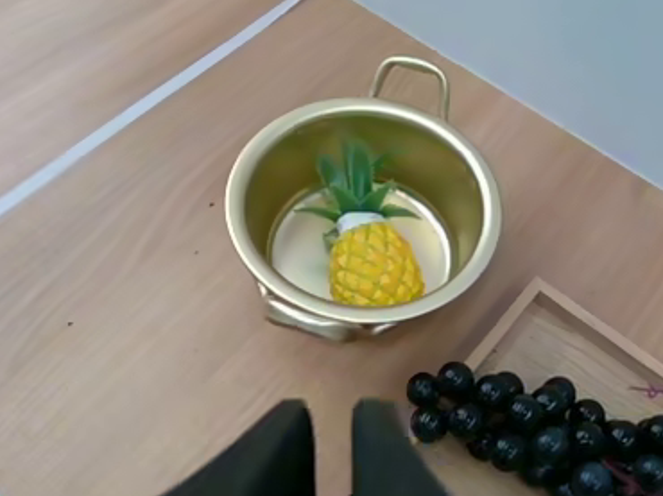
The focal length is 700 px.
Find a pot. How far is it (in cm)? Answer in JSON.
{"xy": [447, 183], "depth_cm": 46.6}
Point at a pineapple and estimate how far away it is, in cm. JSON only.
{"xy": [375, 271], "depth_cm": 41.0}
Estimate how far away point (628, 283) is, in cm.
49.3
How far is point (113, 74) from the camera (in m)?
0.549
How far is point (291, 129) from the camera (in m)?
0.447
